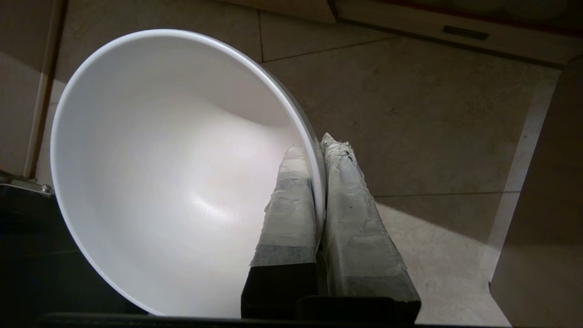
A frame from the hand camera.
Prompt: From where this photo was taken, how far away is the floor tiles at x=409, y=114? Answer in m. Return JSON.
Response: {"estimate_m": 0.625}

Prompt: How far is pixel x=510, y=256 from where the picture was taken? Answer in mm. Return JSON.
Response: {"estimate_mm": 510}

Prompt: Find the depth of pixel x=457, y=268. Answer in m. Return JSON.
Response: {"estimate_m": 0.606}

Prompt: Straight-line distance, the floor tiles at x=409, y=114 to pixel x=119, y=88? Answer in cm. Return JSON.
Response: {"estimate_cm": 59.6}

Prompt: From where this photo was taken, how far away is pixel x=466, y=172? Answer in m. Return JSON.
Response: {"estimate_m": 0.595}

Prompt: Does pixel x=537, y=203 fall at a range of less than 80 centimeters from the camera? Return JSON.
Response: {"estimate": true}

